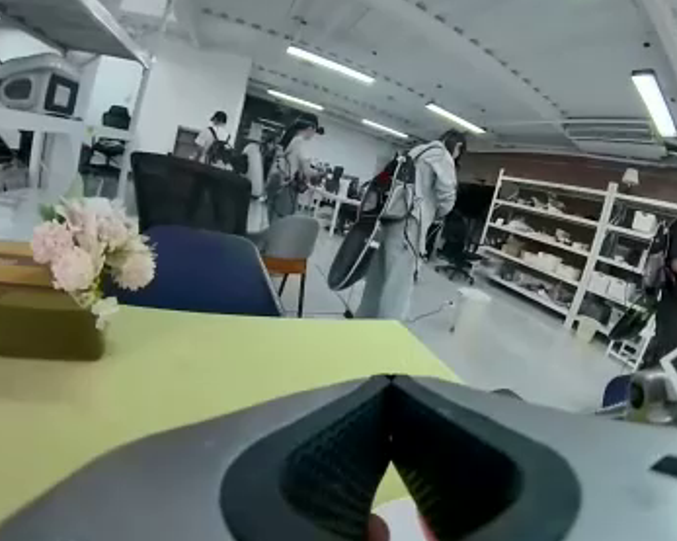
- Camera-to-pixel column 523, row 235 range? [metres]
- Pixel column 523, row 235 sits 4.06 m from the camera.
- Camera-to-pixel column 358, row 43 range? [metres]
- Pixel column 358, row 43 sits 3.29 m from the camera.
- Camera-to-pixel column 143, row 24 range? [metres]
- Pixel column 143, row 24 sits 3.54 m from the camera.
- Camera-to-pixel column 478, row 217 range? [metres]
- Pixel column 478, row 217 sits 4.84 m from the camera.
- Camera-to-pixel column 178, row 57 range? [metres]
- Pixel column 178, row 57 sits 4.01 m from the camera.
